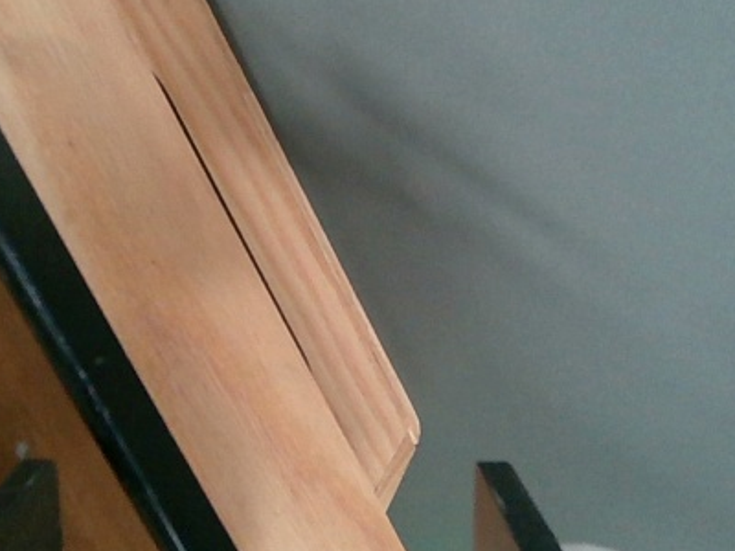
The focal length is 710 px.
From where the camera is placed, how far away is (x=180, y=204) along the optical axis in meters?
0.237

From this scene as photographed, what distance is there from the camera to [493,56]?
1.148 feet

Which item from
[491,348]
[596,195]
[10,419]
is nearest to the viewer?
[10,419]

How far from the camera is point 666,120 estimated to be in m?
0.337

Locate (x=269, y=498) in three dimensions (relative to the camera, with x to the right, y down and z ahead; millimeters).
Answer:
(-32, 72, 232)

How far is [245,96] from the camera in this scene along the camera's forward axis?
1.273ft

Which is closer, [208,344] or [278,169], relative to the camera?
[208,344]

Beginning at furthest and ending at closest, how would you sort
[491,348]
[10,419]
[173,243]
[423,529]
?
[423,529]
[491,348]
[173,243]
[10,419]

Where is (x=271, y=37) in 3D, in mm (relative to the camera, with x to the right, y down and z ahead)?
(-54, -133, 385)

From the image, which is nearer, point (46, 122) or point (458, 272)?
point (46, 122)

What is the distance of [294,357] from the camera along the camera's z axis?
0.897ft

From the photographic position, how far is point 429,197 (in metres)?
0.393

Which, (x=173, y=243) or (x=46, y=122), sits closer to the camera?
(x=46, y=122)

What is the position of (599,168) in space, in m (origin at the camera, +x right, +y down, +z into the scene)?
(0.113, -0.053, 0.356)

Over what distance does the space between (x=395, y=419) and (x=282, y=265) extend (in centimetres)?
12.7

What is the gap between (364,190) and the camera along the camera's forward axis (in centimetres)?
40.5

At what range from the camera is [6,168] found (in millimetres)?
130

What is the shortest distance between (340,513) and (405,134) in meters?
0.203

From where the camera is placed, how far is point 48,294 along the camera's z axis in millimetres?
130

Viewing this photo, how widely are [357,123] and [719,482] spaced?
0.276 meters

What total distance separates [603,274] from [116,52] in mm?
266

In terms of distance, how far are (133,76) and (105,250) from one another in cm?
6.7
